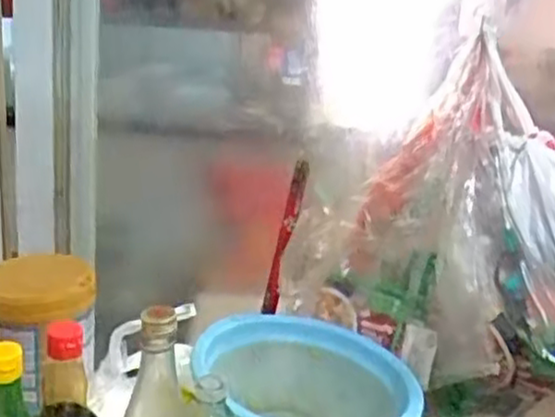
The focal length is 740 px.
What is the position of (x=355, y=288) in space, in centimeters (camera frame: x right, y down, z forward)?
(10.2, 10.4, 96.8)

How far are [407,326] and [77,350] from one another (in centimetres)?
48.0

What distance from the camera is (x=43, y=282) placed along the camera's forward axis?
31.99 inches

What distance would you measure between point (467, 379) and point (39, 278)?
515mm

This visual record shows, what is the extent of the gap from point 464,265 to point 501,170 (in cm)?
13.4

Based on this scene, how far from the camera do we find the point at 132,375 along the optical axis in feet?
2.74

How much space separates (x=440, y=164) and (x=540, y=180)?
0.420 ft

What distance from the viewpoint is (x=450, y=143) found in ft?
3.11

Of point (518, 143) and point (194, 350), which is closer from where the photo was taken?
point (194, 350)

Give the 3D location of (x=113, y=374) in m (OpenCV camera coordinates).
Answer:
(-0.187, 0.188, 0.842)

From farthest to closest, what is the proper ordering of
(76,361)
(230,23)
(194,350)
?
(230,23) > (194,350) > (76,361)

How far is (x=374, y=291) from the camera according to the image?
0.96 metres

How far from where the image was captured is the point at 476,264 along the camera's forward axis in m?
0.92

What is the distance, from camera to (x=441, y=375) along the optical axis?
35.43 inches

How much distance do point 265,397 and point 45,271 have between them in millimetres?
315

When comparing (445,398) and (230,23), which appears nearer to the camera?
(445,398)

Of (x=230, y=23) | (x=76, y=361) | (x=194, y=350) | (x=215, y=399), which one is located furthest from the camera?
(x=230, y=23)

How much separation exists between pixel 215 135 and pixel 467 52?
1707mm

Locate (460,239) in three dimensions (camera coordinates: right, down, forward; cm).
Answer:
(22.7, 3.8, 91.5)

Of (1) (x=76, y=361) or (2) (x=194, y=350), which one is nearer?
(1) (x=76, y=361)

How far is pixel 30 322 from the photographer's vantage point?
80.6 cm

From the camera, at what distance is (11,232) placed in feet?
3.80

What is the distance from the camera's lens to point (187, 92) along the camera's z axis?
9.345 feet
